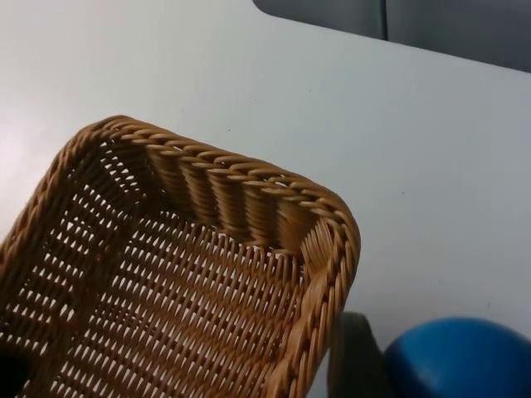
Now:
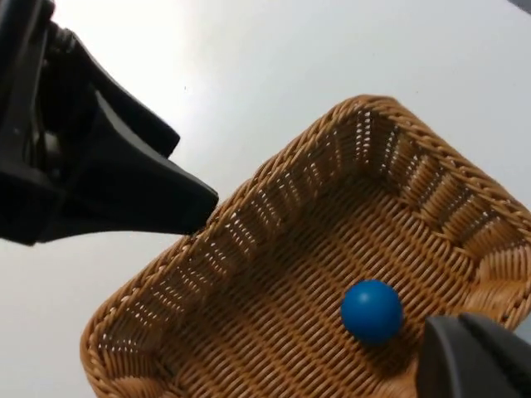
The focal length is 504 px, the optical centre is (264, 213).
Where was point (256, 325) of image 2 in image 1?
out of view
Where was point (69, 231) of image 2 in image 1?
moved
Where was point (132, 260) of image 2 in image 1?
hidden
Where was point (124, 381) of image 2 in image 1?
out of view
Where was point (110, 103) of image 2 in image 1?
out of view
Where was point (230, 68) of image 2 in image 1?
hidden
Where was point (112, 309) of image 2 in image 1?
out of view
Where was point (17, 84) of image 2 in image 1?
out of view
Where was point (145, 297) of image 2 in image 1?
out of view
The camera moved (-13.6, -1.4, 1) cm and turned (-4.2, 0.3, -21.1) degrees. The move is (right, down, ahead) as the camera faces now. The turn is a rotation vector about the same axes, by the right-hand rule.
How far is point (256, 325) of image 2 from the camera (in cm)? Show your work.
Same point in image 1: out of view, so can't triangulate
Depth by eye ≈ 39.6 cm
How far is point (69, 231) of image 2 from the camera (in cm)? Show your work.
Same point in image 1: it moved, so can't triangulate
Depth by eye ≈ 18.2 cm
